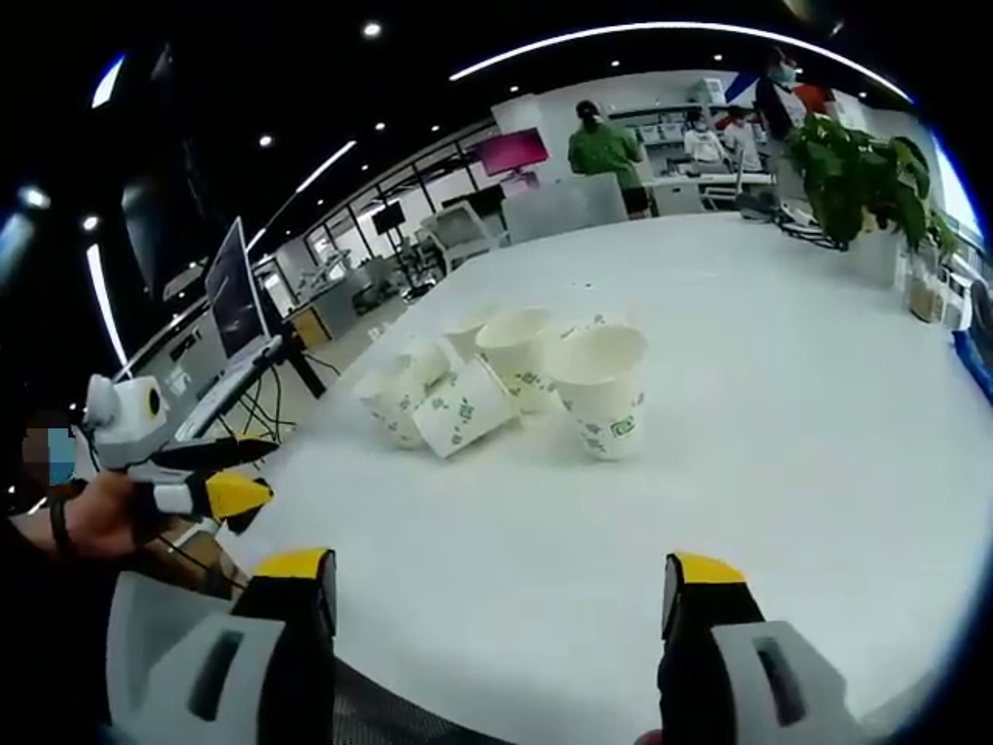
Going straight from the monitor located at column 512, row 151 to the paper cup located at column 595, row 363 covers 301.9 centimetres.
